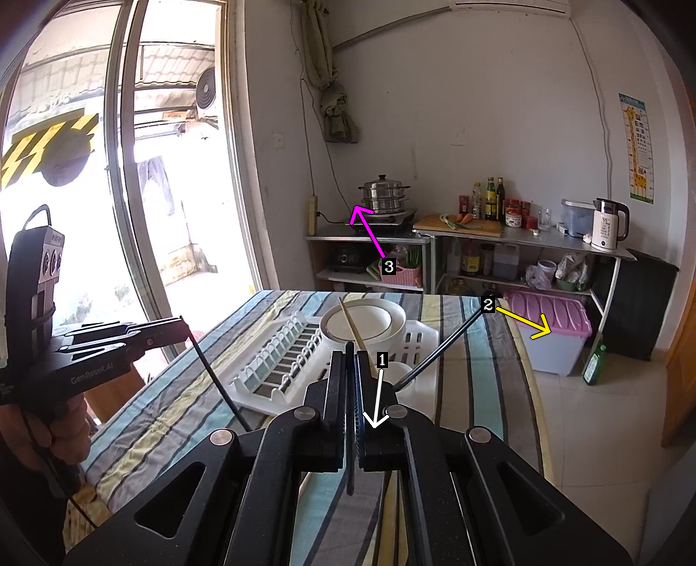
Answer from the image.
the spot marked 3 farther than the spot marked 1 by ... 176.0 cm
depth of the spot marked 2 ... 102.1 cm
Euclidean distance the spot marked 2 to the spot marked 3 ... 145.3 cm
